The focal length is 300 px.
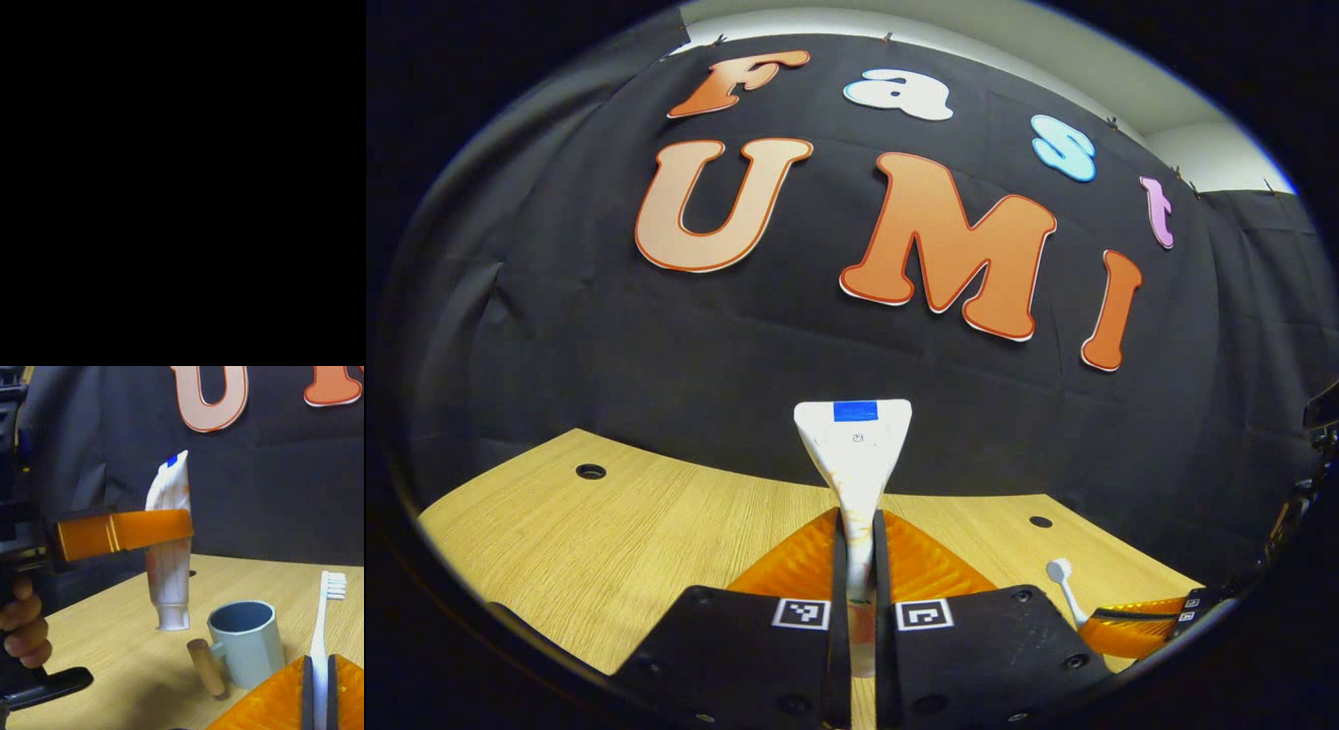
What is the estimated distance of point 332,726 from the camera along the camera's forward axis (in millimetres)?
74

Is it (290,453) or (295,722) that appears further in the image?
(290,453)

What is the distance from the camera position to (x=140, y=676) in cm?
36.6

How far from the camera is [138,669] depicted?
38.4 centimetres

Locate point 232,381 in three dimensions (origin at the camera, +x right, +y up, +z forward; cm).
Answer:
(7.4, 42.8, 57.9)

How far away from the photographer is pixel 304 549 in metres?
0.615

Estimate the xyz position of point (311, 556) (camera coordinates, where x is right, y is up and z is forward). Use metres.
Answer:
(0.285, -0.023, 0.607)

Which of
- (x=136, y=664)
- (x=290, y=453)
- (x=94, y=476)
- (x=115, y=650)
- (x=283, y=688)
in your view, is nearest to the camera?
(x=283, y=688)

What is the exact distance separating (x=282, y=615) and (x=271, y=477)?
0.343 meters

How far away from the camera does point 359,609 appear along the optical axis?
377 mm

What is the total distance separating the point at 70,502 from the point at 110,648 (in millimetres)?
636

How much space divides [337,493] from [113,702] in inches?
21.70

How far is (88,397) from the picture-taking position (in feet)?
2.898

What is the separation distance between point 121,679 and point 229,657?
0.611ft

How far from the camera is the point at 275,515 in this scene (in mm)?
640

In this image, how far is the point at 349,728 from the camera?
2.73 inches

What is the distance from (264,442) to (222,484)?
0.177 metres

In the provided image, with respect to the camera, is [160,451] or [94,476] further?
[94,476]

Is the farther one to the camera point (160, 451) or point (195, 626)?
point (160, 451)

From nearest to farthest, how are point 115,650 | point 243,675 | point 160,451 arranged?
1. point 243,675
2. point 115,650
3. point 160,451

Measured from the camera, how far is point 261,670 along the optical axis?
0.273 m

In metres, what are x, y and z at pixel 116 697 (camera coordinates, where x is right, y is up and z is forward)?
(-0.108, -0.207, 0.332)

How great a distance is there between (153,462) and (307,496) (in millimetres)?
515
